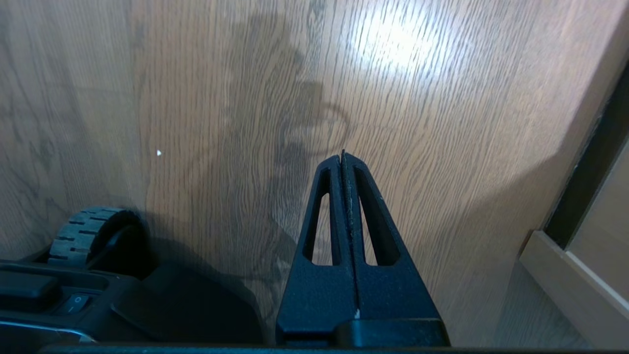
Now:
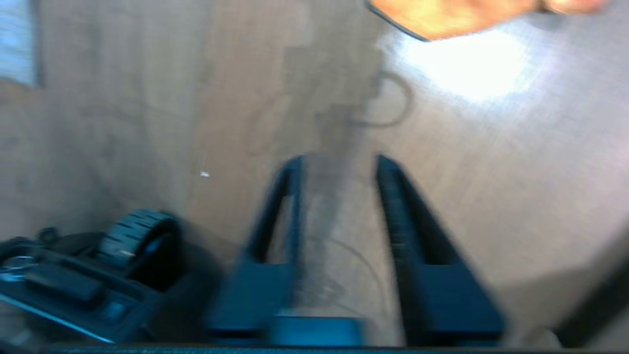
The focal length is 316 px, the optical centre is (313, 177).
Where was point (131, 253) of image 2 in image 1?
[89, 250]
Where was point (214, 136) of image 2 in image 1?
[160, 106]
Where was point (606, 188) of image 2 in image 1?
[554, 72]
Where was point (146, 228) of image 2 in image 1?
[101, 220]
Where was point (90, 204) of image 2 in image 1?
[32, 222]
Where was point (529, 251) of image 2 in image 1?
[501, 154]
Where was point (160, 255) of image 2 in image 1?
[125, 252]
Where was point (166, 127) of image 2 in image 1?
[104, 108]
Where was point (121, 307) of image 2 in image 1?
[82, 299]
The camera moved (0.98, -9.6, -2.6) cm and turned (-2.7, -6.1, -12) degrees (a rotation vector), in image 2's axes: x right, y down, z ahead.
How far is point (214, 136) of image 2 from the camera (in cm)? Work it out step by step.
Same point in image 1: (160, 106)
Lens distortion: small
Corrected for the turn = (160, 106) rotated by (2.7, 6.1, 12) degrees = (216, 67)
Parallax in y = 67 - 136 = -69 px
Pixels from centre = 67 - 177 = -110 px
Depth = (focal length * move down - pixels from centre * move ahead) / parallax = (316 * (-9.6) - (-110) * (-2.6)) / (-69) = (-3033.6 - 286) / (-69) = -3319.6 / (-69) = 48.1 cm
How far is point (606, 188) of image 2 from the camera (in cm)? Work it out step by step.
Same point in image 1: (554, 72)
Lens distortion: too large to triangulate
Depth by eye ~ 38.8 cm
